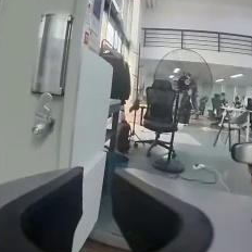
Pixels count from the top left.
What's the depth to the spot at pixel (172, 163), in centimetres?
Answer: 209.0 centimetres.
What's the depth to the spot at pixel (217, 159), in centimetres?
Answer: 244.4 centimetres.
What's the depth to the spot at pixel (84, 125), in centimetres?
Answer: 61.7 centimetres.
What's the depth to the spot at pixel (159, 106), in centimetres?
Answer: 254.7 centimetres.
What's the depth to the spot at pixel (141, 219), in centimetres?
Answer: 9.3 centimetres.
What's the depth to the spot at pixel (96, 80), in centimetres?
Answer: 66.0 centimetres.
